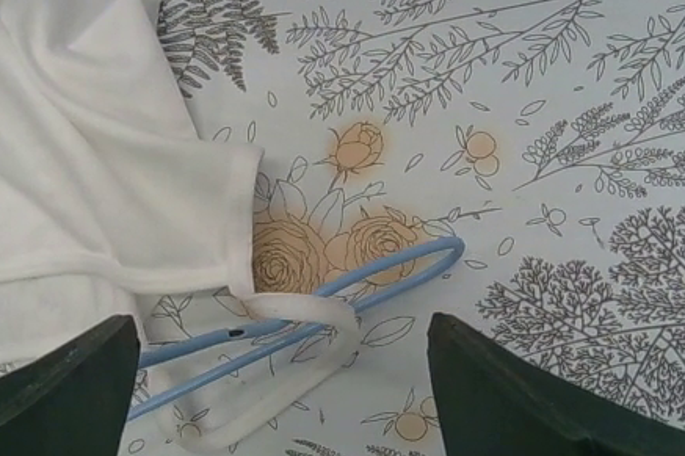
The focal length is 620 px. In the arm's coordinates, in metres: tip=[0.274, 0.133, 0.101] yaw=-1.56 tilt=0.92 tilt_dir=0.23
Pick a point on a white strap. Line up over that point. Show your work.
White strap: at (271, 397)
Going straight down, the gripper lands at: (328, 312)
Offset right in the image ≈ -0.030 m
Offset up in the image ≈ -0.038 m
Image right, in the arm's axes = (cos(yaw), sin(yaw)) = (cos(-1.56), sin(-1.56)) = (0.011, -1.000)
Image up, in the arm's axes = (-sin(yaw), cos(yaw)) = (1.000, 0.011)
Move = offset right × image right + offset up × image up = -0.030 × (0.011, -1.000) + (-0.038) × (1.000, 0.011) = (-0.038, 0.030) m
Target = tip + move = (0.274, 0.133) + (-0.038, 0.030) = (0.236, 0.163) m
Distance to move = √((-0.038)² + 0.030²) = 0.048 m
Lined up before the move (within 0.02 m)? 0.048 ≥ 0.02, so no
